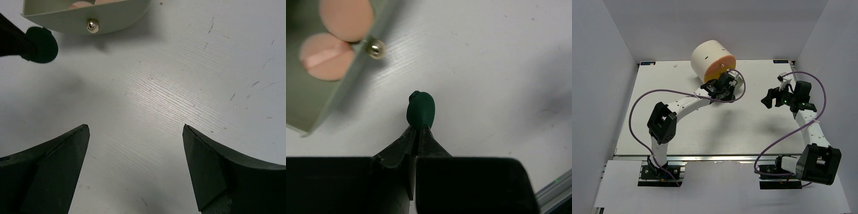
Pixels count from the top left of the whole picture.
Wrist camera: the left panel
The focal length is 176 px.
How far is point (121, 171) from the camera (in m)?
0.304
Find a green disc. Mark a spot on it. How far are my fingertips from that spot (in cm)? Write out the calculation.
Where the fingertips would meet: at (135, 128), depth ≈ 14.9 cm
Green disc: at (42, 44), depth ≈ 22.5 cm
Ahead = object depth − fingertip depth = 22.5 − 14.9 = 7.6 cm
Right of the fingertips ≈ -12.4 cm
Down from the fingertips ≈ -10.1 cm
Straight-line distance = √(ahead² + right² + down²) = √(7.6² + (-12.4)² + (-10.1)²) = 17.7 cm
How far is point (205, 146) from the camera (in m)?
0.099
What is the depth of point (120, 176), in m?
0.303
